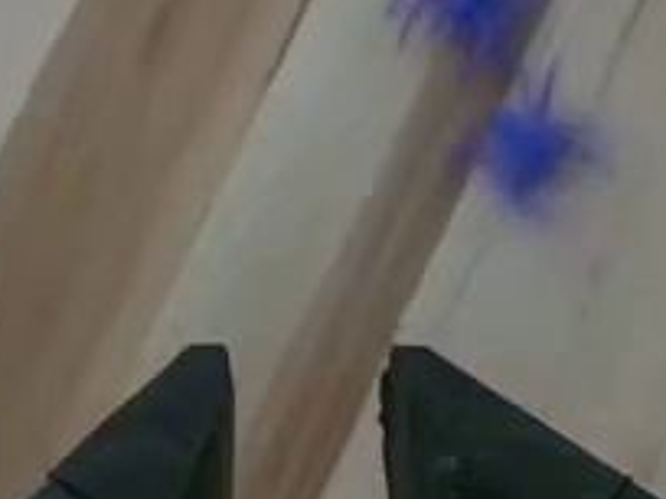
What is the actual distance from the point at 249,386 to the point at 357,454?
2.5 cm

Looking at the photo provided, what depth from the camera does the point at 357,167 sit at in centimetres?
21.6

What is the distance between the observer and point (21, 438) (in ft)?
0.674

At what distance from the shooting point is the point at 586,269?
0.714ft

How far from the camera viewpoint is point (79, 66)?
0.700 feet

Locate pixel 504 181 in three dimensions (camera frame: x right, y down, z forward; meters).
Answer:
(0.034, -0.014, 0.218)

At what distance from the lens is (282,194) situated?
0.703 ft

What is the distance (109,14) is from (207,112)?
29 mm

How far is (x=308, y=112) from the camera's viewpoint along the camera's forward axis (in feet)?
0.710

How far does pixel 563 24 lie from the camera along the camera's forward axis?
222mm

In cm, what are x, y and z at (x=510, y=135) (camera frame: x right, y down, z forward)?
(3.5, -2.3, 21.9)

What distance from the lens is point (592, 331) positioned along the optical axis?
21.7 cm

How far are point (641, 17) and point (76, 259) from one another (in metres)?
0.126

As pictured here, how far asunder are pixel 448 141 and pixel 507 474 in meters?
0.144

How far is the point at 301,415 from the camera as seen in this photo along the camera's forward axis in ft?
0.690

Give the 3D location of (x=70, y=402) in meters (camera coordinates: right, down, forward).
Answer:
(-0.053, 0.030, 0.207)

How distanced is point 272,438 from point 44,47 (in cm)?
9.2
